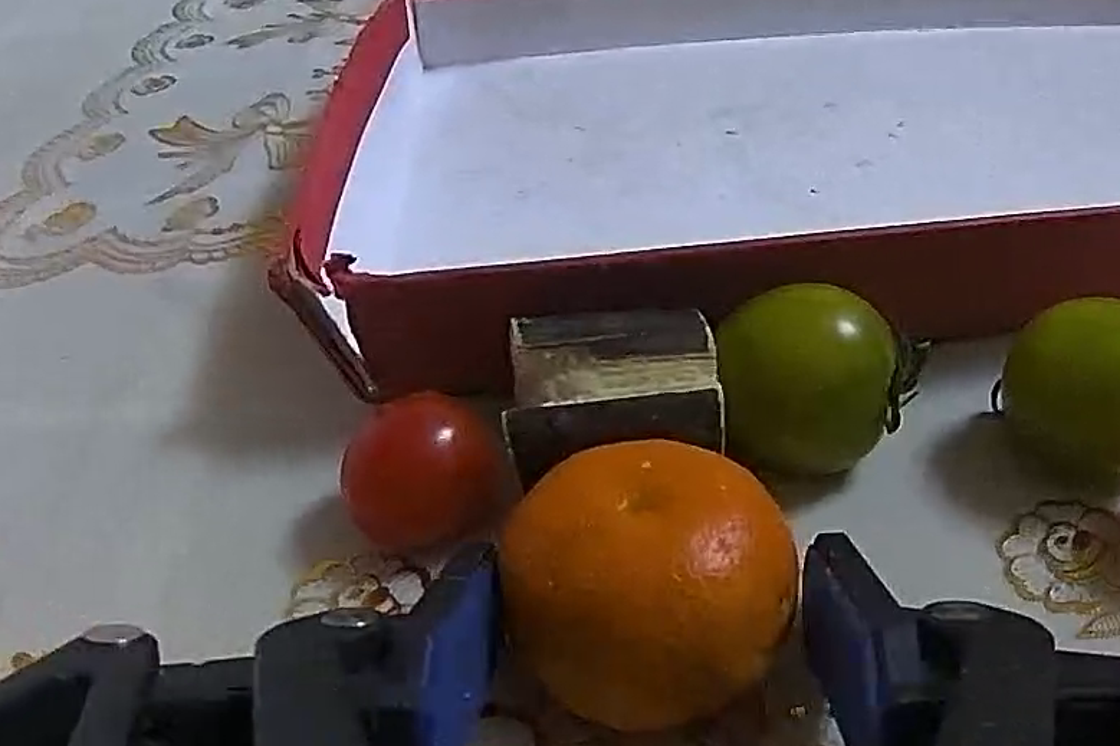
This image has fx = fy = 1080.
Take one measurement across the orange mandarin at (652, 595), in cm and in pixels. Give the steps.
Physical span ~ 4.1 cm
Opposite edges: (637, 442), (667, 732)
Apparent span = sqrt((667 - 637)**2 + (732 - 442)**2) = 292 px
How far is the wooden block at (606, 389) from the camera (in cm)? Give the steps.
Physical span ~ 3.4 cm
Opposite edges: (511, 403), (718, 373)
Apparent span = sqrt((718 - 511)**2 + (403 - 373)**2) = 209 px
Distance = focal length * physical span / apparent span = 1080 * 3.4 / 209 = 17.6 cm
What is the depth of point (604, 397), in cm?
17.3
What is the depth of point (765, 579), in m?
0.142
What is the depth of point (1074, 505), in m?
0.183
